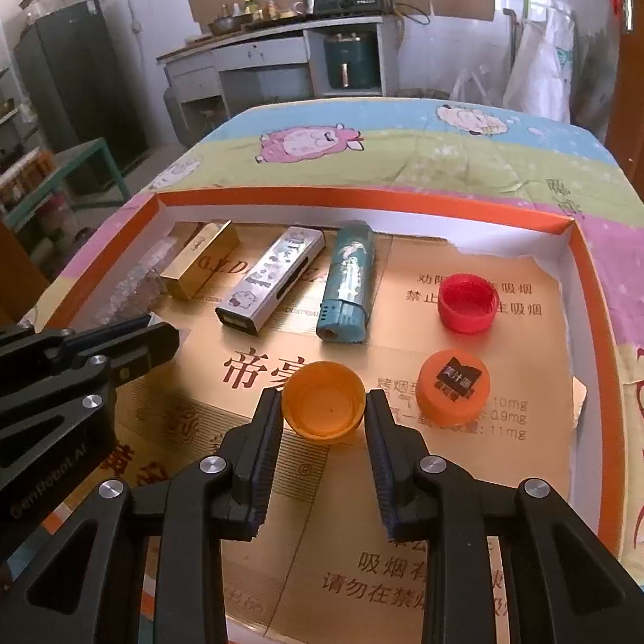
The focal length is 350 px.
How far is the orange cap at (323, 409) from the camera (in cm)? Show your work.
Physical size ≈ 3.1 cm
Edges: (323, 360), (323, 445)
Apparent size = 445 − 360 = 85 px
Distance from the camera = focal length × physical size ÷ apparent size = 350 × 3.1 ÷ 85 = 12.8 cm
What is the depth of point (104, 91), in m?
1.767
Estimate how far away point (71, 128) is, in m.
1.647
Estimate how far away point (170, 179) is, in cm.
33.6
